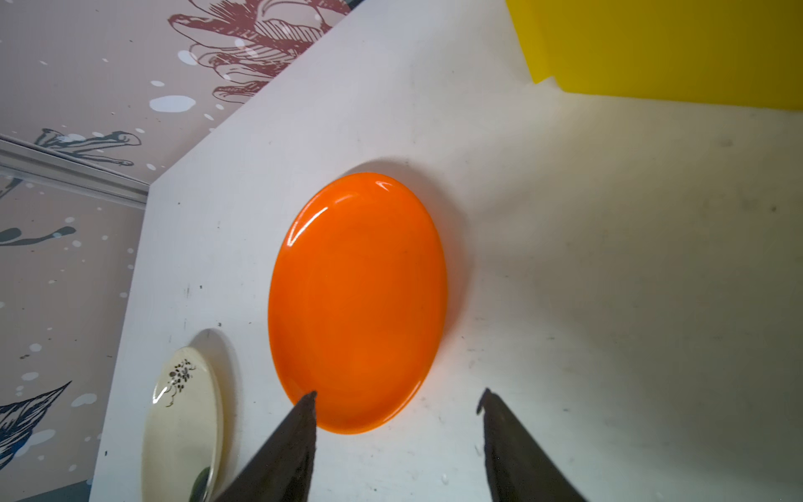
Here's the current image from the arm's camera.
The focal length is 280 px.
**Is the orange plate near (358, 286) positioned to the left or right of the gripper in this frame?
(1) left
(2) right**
1

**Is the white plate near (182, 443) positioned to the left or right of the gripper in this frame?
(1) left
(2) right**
1

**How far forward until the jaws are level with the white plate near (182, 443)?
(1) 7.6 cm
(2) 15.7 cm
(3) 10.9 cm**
3

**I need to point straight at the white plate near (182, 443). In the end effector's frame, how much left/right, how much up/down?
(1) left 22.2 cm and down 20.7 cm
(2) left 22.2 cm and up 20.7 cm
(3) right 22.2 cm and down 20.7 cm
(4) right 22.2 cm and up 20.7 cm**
1

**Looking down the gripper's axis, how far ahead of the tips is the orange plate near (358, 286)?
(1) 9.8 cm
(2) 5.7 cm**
1

